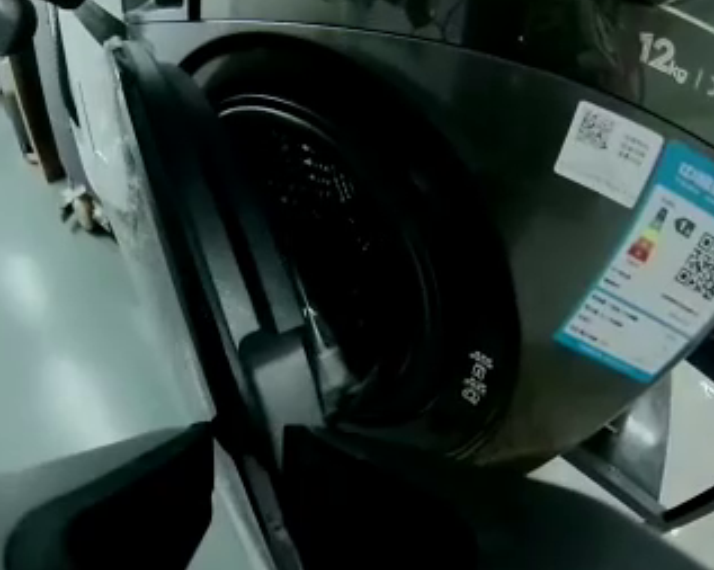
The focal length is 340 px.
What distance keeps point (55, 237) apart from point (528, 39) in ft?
5.39

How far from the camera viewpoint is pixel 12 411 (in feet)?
2.16

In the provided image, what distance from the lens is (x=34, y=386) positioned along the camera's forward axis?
724mm

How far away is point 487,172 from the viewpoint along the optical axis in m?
0.17

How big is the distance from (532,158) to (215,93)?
0.26 metres

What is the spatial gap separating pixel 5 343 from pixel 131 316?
1.660 ft

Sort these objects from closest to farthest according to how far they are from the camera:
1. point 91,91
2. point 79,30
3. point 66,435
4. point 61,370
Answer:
point 79,30 → point 91,91 → point 66,435 → point 61,370

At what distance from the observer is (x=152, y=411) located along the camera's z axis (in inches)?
31.23

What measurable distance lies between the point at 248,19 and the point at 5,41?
183 mm

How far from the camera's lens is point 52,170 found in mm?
1219

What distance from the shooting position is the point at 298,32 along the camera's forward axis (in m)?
0.18

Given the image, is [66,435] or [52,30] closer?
[52,30]

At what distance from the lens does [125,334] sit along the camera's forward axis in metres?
0.90

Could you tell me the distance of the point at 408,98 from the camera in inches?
6.81

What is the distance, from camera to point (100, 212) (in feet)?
3.15

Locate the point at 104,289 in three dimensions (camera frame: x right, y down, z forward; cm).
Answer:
(-86.3, 3.0, 96.6)

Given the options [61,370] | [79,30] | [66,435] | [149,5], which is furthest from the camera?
[61,370]

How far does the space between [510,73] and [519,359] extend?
0.16 metres

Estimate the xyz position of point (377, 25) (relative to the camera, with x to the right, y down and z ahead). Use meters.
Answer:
(0.019, -0.135, 0.158)

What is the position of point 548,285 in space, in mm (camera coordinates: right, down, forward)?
(102, 1, 182)

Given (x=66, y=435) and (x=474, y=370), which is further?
(x=66, y=435)

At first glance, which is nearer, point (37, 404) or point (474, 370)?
point (474, 370)
